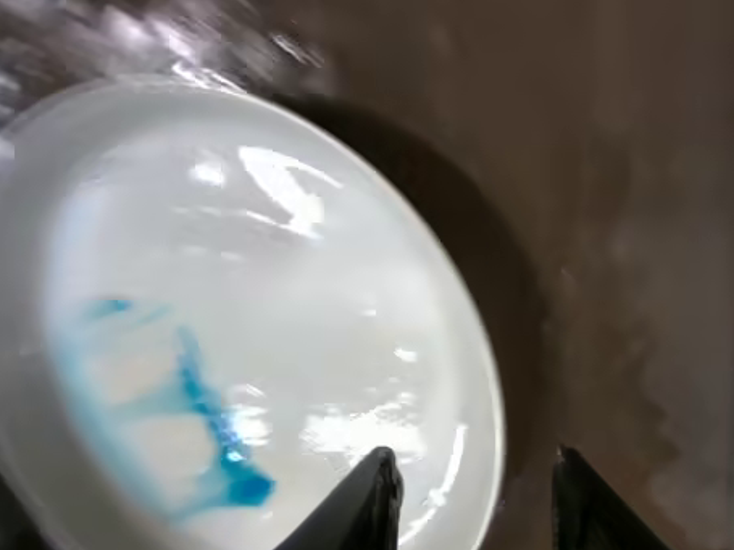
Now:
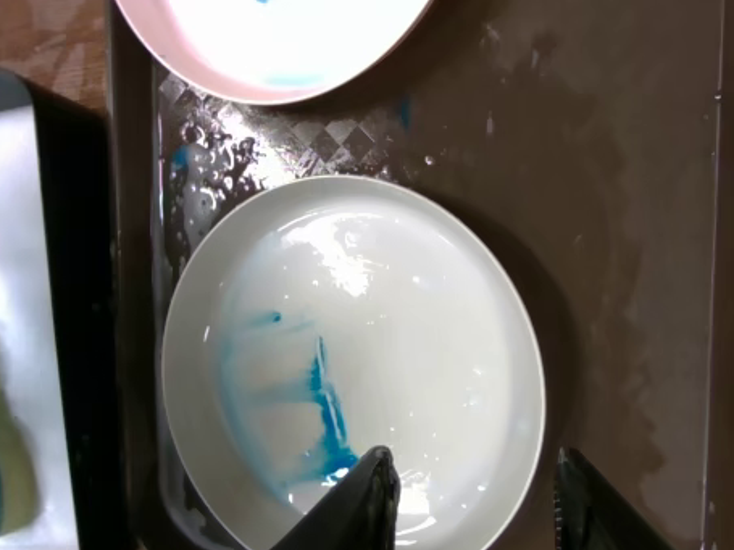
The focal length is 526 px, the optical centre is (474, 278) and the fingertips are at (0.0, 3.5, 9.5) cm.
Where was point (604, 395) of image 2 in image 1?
[588, 375]
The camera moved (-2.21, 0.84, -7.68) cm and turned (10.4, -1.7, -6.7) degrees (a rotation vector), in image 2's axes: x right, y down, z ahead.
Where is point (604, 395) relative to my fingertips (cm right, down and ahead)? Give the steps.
Same point in image 1: (588, 375)
Lens distortion: small
Without the rotation = (588, 375) rotated by (-10.4, 1.7, 6.7) degrees = (593, 494)
Disparity in y = 494 − 395 = 99 px
Pixels from centre = 494 − 278 = 216 px
Depth = (focal length × move down − pixels from centre × move ahead) ÷ disparity = (526 × 0.84 − 216 × (-7.68)) ÷ 99 = (441.84 − (-1658.88)) ÷ 99 = 2100.72 ÷ 99 = 21.2 cm
Right of the camera = (x − centre x) × depth ÷ focal length = (604 − 474) × 21.2 ÷ 526 = 5.2 cm
Down from the camera = (y − centre y) × depth ÷ focal length = (395 − 278) × 21.2 ÷ 526 = 4.7 cm
Offset = (right, down, depth) − fingertips = (5.2, 4.7, 21.2) − (0.0, 3.5, 9.5) = (5.2, 1.2, 11.7) cm
If I closed now, would that point be between the fingertips? no
